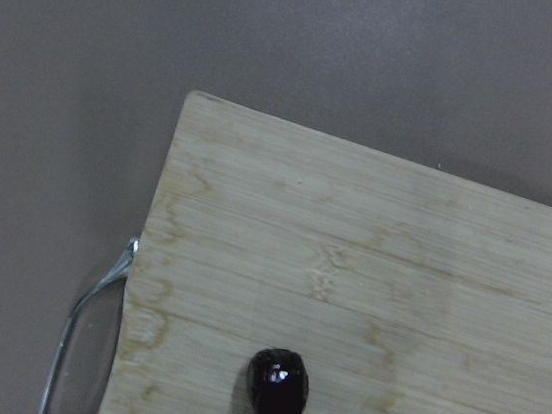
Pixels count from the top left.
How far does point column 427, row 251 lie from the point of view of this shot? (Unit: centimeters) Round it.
18 cm

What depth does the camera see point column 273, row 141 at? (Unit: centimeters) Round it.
18 cm

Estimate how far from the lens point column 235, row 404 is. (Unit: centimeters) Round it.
18 cm

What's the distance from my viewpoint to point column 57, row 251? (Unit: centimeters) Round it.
19 cm

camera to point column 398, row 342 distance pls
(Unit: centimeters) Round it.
18 cm

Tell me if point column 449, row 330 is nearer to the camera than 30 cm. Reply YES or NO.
YES

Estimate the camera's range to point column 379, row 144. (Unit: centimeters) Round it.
20 cm

